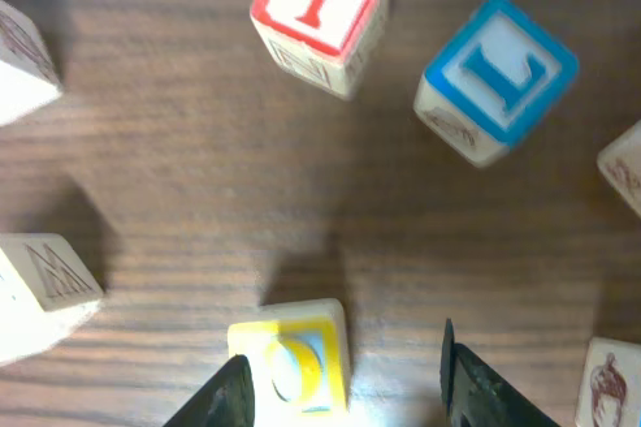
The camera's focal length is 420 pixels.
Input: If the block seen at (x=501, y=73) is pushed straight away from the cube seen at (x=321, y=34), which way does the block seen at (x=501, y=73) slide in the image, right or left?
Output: right
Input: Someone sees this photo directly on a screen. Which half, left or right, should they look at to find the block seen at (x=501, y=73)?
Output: right
